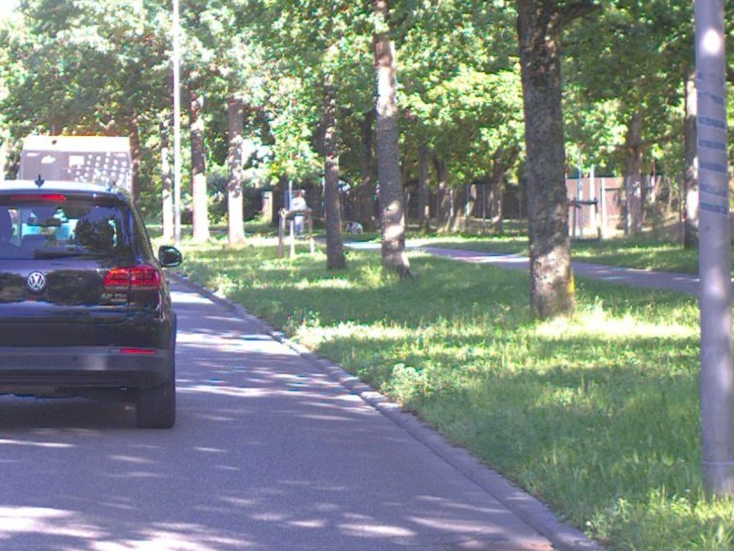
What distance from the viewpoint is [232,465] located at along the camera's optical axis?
17.6 metres

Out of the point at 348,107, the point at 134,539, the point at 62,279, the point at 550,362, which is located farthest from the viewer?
the point at 348,107

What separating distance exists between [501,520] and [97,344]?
459 centimetres

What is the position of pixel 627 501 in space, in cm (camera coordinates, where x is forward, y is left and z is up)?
(1415, -121, -104)

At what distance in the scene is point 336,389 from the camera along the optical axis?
24.9 m

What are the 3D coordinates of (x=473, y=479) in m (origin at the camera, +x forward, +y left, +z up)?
(16.88, -0.59, -1.12)

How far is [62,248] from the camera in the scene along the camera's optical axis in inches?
754

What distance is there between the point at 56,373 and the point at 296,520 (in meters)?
4.50

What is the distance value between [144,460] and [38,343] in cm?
145

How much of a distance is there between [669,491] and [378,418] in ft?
23.1

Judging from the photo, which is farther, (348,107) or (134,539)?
(348,107)

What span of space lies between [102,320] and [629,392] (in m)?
4.20

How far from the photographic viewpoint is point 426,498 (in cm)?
1576

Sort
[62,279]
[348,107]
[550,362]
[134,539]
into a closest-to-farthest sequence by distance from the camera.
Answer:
[134,539], [62,279], [550,362], [348,107]

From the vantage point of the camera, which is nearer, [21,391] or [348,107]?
[21,391]

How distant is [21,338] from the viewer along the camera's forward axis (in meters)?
18.7

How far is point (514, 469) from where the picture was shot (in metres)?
16.8

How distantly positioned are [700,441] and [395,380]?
858 cm

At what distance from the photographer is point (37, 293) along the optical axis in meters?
18.9

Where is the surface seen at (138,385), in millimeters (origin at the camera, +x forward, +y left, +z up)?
(19147, 1444, -694)

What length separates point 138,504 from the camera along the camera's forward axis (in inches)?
602

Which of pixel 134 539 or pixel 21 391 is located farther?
pixel 21 391

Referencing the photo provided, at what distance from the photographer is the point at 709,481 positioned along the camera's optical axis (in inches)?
553
